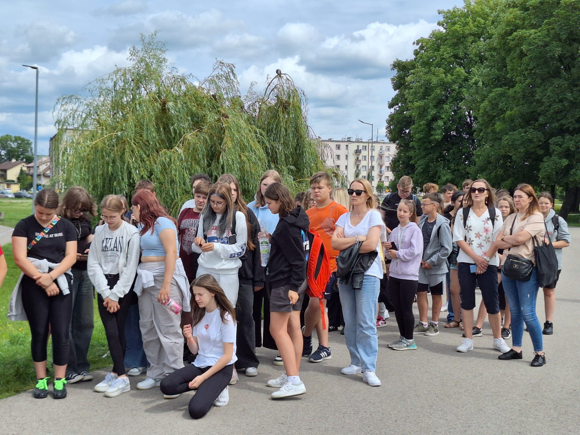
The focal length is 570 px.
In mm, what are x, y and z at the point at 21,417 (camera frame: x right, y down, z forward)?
(-2122, 1581, 4504)

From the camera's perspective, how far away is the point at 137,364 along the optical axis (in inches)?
231

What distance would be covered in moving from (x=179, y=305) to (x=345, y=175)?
9.43 m

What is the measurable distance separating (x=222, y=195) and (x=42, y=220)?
5.39ft

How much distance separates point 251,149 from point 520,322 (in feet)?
24.6

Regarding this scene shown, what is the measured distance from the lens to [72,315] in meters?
5.61

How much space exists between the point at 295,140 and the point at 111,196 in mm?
8581

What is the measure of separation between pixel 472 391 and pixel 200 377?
2.49 metres

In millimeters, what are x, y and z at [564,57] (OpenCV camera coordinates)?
(14282, -8327, 29688)

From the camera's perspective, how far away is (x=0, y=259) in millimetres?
4656

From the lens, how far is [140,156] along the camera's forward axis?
11.8 m

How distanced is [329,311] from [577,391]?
3.47 metres

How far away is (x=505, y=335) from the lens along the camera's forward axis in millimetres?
7676

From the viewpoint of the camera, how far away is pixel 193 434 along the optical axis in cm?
422

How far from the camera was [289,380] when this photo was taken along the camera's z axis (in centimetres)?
514

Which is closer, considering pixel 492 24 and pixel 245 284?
pixel 245 284

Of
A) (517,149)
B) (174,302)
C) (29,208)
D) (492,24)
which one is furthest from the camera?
(29,208)

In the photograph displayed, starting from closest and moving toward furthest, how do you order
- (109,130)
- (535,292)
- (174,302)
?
(174,302), (535,292), (109,130)

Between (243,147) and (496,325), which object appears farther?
(243,147)

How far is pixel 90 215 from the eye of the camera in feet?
19.7

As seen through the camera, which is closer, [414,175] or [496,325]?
[496,325]

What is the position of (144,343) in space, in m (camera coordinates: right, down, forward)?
(-1.40, 1.22, 5.52)

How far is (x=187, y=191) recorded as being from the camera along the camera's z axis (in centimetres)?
1166
